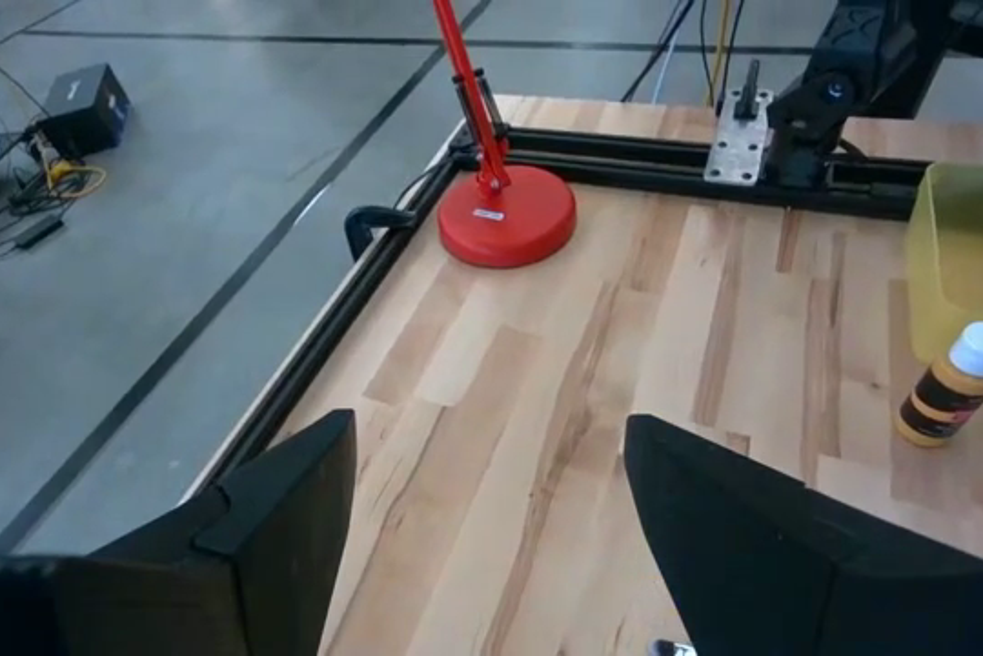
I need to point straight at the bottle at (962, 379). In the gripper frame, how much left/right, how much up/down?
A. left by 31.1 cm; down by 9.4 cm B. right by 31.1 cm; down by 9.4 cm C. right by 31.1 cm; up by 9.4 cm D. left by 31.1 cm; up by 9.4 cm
B

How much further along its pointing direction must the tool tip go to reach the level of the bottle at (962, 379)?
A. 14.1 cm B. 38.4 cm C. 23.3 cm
C

